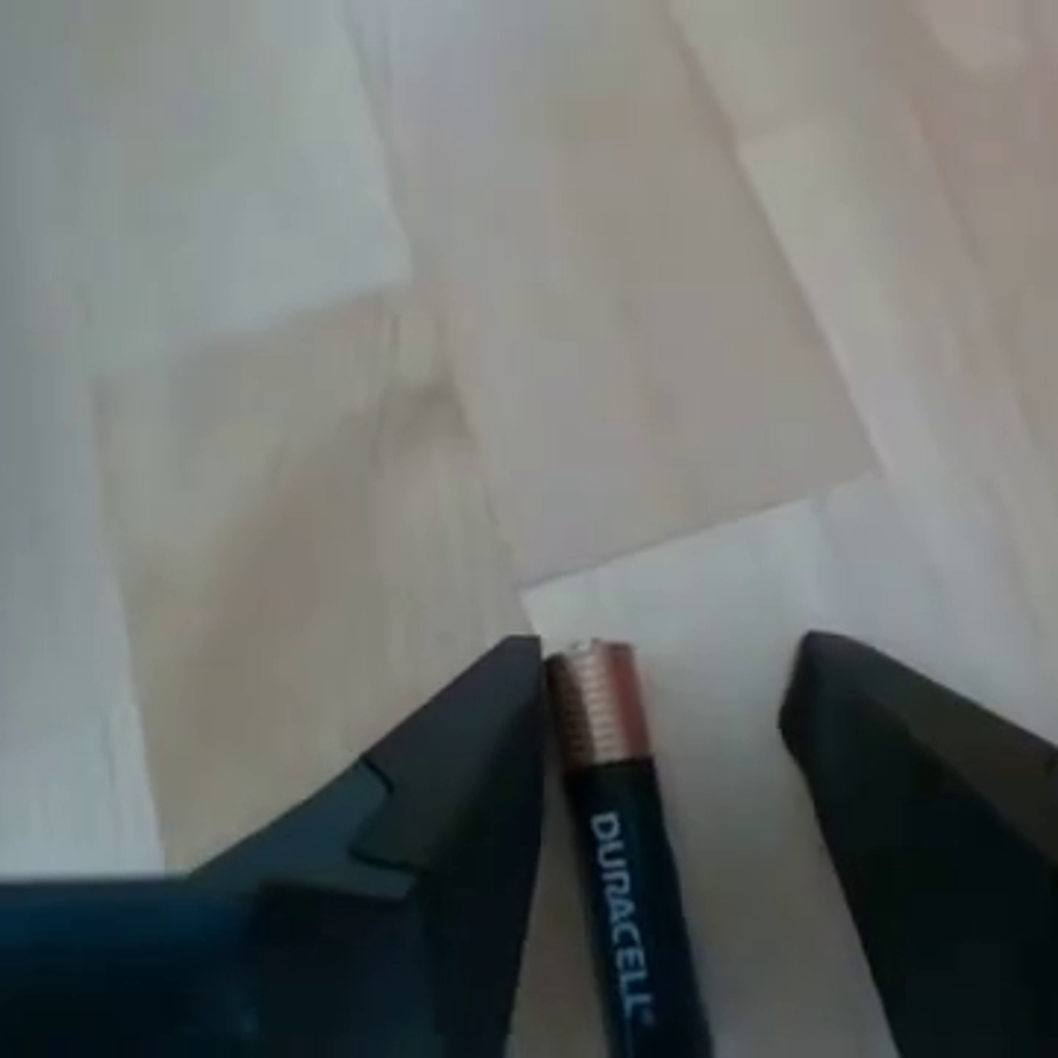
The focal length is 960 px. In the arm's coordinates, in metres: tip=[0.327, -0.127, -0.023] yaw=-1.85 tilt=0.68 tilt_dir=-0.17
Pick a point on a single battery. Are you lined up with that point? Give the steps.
Single battery: pixel (609, 839)
Spot straight below the gripper: (678, 691)
Error right in the image ≈ -0.007 m
Error up in the image ≈ -0.016 m
Image right, in the arm's axes = (cos(yaw), sin(yaw)) = (cos(-1.85), sin(-1.85)) = (-0.276, -0.961)
Image up, in the arm's axes = (-sin(yaw), cos(yaw)) = (0.961, -0.276)
Move = error right * image right + error up * image up = -0.007 * (-0.276, -0.961) + (-0.016) * (0.961, -0.276) = (-0.013, 0.011) m
Goal = tip + move = (0.327, -0.127) + (-0.013, 0.011) = (0.314, -0.116) m
Distance to move = sqrt((-0.013)^2 + 0.011^2) = 0.017 m
Lined up (within 0.02 m)? 0.017 < 0.02, so yes
